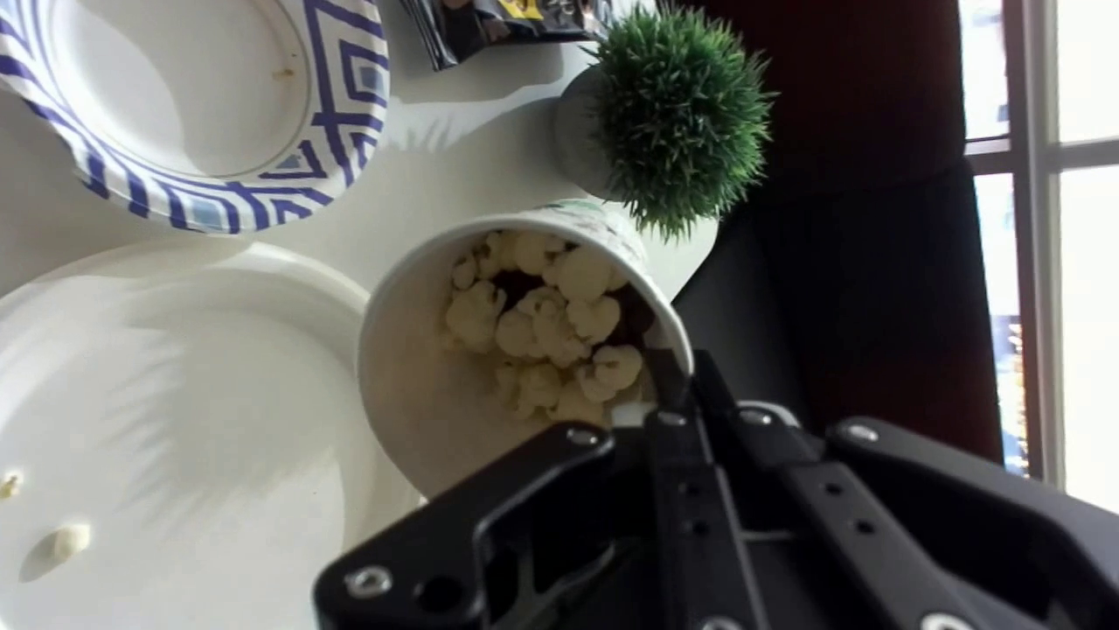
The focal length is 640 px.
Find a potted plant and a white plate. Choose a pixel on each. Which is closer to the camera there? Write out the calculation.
Potted plant: at (662, 112), depth ≈ 34.9 cm
White plate: at (211, 99), depth ≈ 27.7 cm
Depths: 27.7 < 34.9
Closer to the camera: white plate
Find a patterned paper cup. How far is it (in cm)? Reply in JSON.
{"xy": [444, 427], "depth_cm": 19.8}
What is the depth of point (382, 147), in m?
0.340
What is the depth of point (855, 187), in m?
1.076
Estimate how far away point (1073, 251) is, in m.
1.196
